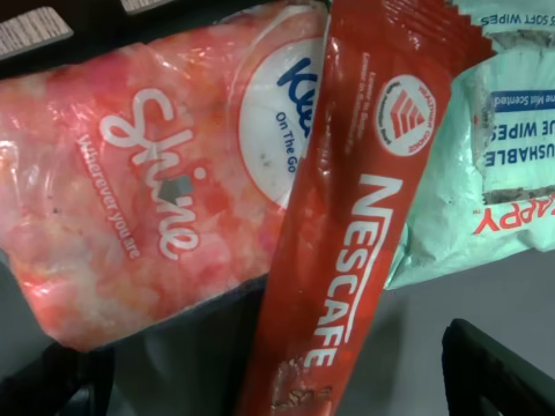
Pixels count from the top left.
Can you confirm the pale green pack lies to the right of the end effector?
a. Yes b. No

a

44 mm forward along the gripper axis — would that still leave it short of the pale green pack?
a. No b. Yes

a

To aim straight at the pale green pack, how far up or down in the gripper's own frame should the gripper travel?
a. 37 mm up b. 37 mm down

a

